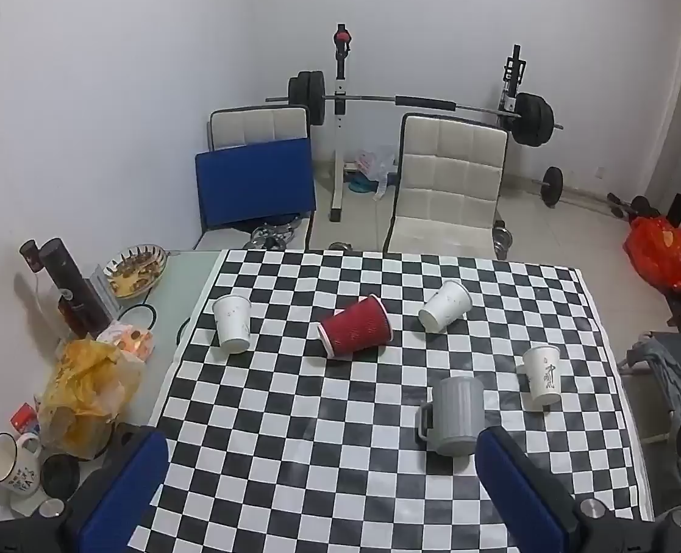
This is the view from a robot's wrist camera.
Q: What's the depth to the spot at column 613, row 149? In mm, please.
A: Measured from the camera, the spot at column 613, row 149 is 2195 mm away.
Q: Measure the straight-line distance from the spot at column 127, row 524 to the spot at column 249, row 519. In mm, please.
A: A straight line from the spot at column 127, row 524 to the spot at column 249, row 519 would be 462 mm long.
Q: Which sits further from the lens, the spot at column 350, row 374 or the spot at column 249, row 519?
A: In terms of distance to the camera, between the spot at column 249, row 519 and the spot at column 350, row 374 the larger belongs to the spot at column 350, row 374.
